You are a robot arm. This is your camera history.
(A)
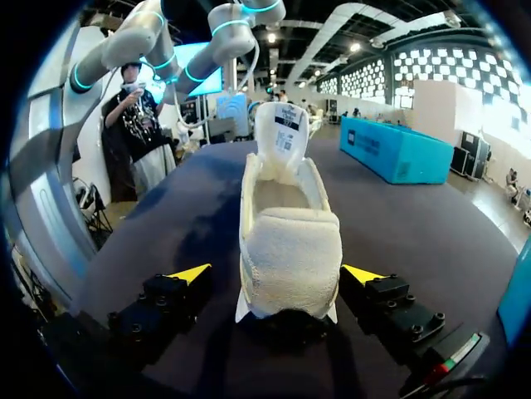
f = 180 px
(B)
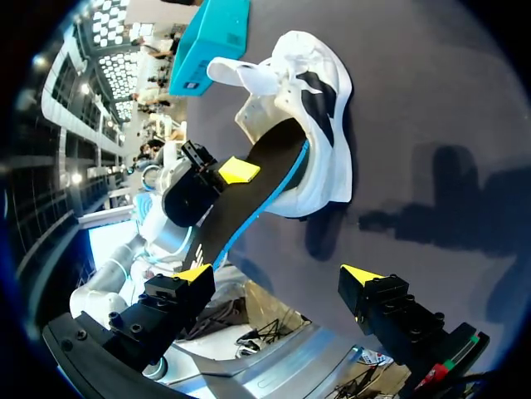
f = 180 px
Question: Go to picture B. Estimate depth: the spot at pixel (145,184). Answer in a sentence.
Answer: The estimated depth of the spot at pixel (145,184) from the camera is 100 inches.

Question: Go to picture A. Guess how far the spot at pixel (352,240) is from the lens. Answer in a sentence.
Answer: The z-distance from the camera to the spot at pixel (352,240) is 9 inches.

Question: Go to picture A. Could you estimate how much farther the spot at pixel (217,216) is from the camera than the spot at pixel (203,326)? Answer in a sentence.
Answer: The front-to-back separation from the spot at pixel (203,326) back to the spot at pixel (217,216) is 6 inches.

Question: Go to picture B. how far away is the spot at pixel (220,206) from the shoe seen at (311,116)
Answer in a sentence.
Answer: Taking depth into account, the shoe seen at (311,116) and the spot at pixel (220,206) are 5 inches apart.

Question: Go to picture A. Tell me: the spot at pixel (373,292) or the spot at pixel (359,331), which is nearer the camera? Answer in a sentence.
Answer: The nearer to the camera, of the spot at pixel (373,292) and the spot at pixel (359,331), is the spot at pixel (373,292).

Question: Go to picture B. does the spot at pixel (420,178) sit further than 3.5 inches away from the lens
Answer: yes

